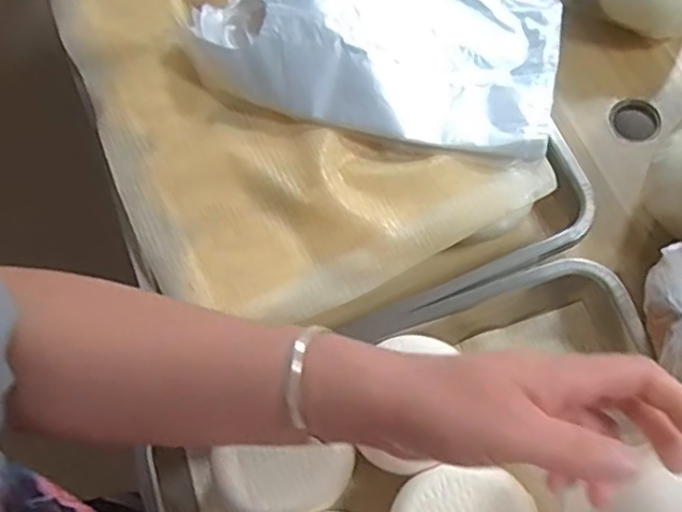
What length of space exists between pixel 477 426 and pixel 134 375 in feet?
0.505

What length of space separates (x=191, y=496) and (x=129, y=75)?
404 mm

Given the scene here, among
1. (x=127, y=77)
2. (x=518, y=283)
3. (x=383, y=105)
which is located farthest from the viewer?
(x=127, y=77)

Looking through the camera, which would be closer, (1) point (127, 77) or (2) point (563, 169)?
(2) point (563, 169)

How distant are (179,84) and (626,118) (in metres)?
0.447

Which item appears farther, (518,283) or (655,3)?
(655,3)

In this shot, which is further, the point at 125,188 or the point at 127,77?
the point at 127,77

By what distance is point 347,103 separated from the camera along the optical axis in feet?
2.030

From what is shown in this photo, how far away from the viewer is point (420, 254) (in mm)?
580

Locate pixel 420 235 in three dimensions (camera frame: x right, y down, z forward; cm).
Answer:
(7.0, -1.6, 58.1)

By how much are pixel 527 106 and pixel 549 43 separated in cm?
8.1

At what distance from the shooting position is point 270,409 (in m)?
0.313

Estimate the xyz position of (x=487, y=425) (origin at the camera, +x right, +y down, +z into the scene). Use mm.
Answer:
(59, 68, 267)

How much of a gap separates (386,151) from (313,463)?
0.276m

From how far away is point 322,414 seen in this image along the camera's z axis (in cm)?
30.4

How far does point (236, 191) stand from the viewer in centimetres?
62.6

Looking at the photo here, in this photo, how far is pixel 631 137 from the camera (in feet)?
2.258

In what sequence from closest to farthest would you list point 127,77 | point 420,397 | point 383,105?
point 420,397
point 383,105
point 127,77

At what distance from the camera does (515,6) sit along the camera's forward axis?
25.92 inches

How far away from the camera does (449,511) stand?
0.463 meters

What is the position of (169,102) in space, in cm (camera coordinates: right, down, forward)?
(-15.9, -14.5, 69.9)

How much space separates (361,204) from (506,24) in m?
0.231

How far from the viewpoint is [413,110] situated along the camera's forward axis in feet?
2.004
